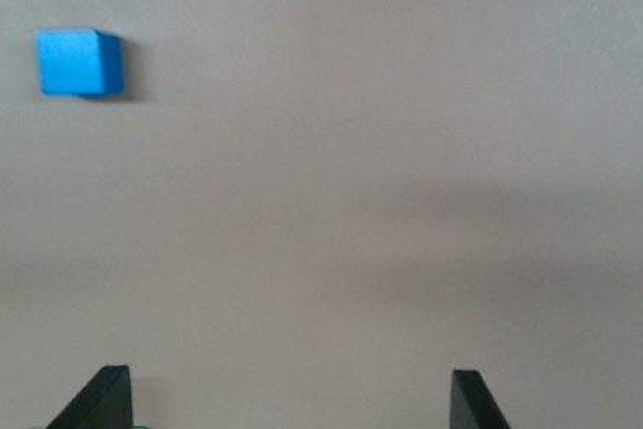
The blue block at (80, 59) measures six centimetres across.
From where the picture was taken, the blue block at (80, 59) is about forty-two centimetres away.
